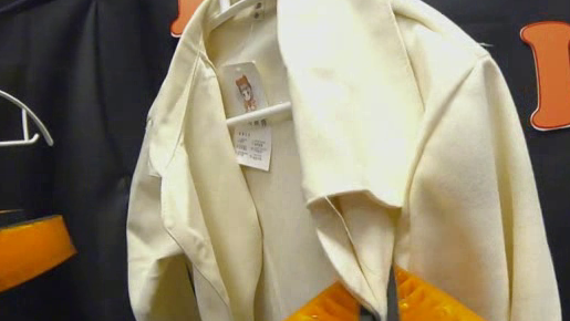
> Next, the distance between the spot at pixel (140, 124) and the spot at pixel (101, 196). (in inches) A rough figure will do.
Around 12 inches.
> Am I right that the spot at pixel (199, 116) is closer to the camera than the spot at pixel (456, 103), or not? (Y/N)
N.
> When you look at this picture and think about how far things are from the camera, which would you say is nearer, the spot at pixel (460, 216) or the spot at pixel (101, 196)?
The spot at pixel (460, 216).
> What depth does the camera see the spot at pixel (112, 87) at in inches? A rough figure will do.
Around 43 inches.
